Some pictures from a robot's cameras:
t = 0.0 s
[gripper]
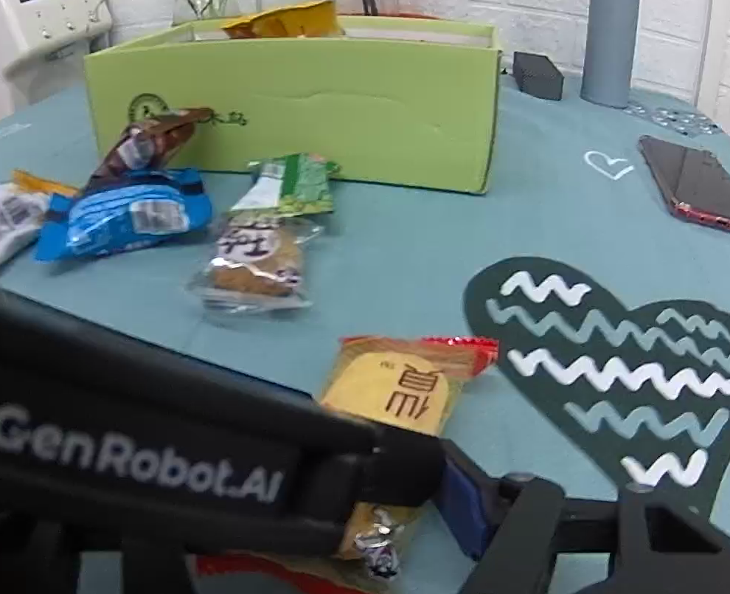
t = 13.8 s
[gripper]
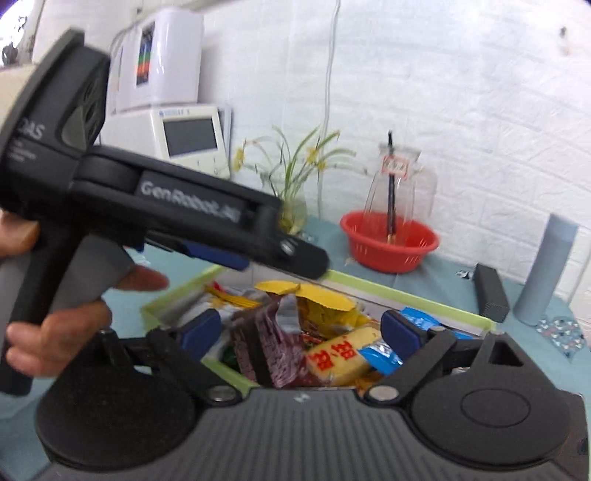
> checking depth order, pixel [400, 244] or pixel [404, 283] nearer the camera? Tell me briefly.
Closer: pixel [404, 283]
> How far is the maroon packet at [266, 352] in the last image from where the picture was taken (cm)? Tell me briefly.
Depth: 16.3 centimetres.
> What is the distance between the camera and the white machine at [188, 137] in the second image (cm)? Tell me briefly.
About 61.7 centimetres from the camera.
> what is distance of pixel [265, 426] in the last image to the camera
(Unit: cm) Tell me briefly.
Close to 4.7 centimetres.
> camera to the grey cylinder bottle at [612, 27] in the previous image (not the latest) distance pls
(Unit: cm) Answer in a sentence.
It's roughly 51.9 centimetres from the lens.
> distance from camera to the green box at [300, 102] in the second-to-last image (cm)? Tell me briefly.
About 31.8 centimetres.
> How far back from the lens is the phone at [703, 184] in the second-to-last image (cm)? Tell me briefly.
35.3 centimetres from the camera.
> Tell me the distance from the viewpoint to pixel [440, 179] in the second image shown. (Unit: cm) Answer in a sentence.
Pixel [440, 179] in the second image shown sits about 49.8 centimetres away.
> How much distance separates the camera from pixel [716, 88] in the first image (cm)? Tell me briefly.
Looks like 63.9 centimetres.
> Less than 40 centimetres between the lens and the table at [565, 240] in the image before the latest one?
yes
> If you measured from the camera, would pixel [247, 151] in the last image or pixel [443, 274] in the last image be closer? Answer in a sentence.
Pixel [443, 274] in the last image is closer to the camera.
